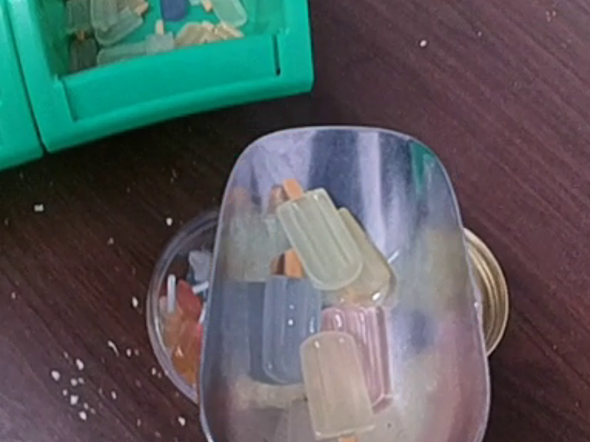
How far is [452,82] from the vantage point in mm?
335

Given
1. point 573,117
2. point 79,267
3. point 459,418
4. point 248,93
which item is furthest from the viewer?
point 573,117

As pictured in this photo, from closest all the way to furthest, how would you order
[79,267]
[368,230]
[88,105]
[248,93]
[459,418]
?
[459,418], [368,230], [88,105], [248,93], [79,267]

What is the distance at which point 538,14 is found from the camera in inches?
15.39

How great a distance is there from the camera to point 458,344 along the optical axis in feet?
0.34

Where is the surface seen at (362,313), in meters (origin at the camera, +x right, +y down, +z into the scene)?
(0.015, 0.020, 0.114)

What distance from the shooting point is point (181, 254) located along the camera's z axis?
0.20 metres

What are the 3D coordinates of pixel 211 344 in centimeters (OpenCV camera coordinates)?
(-1.7, 2.5, 10.3)

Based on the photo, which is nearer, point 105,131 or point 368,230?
point 368,230

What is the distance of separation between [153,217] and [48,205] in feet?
0.19

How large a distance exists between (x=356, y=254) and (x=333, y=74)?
8.86 inches

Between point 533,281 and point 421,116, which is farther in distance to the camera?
point 421,116

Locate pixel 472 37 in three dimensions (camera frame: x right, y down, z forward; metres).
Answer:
(0.129, -0.139, 0.359)

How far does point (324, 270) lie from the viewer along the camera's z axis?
118 mm

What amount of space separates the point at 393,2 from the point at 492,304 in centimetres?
23.3

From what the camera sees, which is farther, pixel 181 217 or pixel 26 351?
pixel 181 217

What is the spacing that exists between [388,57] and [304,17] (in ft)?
0.45

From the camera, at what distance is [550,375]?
0.26m

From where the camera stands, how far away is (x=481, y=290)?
265 millimetres

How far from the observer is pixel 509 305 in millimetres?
272

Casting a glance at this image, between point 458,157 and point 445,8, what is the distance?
0.461ft

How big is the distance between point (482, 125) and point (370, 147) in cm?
21.8

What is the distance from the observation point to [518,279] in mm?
280
